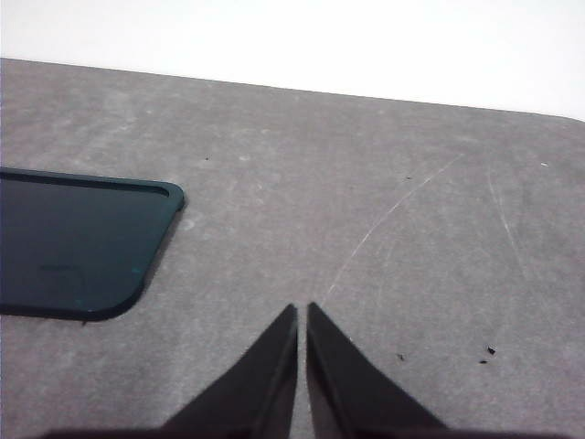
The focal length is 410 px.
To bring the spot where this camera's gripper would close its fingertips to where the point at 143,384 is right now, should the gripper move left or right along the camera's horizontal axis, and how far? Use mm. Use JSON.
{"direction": "left", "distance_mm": 85}

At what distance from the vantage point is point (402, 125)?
1.948ft

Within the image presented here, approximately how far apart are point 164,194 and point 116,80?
350mm

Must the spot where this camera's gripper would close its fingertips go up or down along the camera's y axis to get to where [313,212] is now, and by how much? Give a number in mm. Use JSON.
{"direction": "up", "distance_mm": 35}

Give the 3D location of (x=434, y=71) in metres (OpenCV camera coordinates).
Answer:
(0.212, -0.231, 0.653)

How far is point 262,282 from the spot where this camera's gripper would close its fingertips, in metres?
0.18

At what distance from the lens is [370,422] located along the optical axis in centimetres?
6.7

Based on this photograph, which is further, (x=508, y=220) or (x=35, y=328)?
(x=508, y=220)

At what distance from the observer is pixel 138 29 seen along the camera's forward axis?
24.70 inches

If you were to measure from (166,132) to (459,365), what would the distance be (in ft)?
1.31

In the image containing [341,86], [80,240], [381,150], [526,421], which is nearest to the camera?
[526,421]

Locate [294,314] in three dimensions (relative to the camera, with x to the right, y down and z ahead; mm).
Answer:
(-1, 27, 115)

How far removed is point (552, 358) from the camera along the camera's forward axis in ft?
0.88

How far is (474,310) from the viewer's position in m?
0.30

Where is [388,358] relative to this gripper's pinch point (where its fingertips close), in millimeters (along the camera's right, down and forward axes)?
(54, 56, 131)

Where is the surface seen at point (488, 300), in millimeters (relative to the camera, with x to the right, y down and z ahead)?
(140, 61, 307)

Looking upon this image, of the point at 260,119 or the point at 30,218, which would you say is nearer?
the point at 30,218

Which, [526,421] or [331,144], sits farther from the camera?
[331,144]

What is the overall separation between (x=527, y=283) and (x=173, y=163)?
1.138 ft

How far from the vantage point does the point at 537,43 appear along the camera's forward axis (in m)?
0.63

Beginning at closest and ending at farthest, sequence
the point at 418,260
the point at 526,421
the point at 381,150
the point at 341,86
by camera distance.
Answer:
the point at 526,421 → the point at 418,260 → the point at 381,150 → the point at 341,86

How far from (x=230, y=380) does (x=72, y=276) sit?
0.797 feet

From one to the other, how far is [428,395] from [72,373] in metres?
0.20

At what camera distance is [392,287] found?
30.7 cm

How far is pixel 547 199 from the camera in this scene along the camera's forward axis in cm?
45.1

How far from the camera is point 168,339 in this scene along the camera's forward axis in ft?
0.82

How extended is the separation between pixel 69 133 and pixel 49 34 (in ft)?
0.94
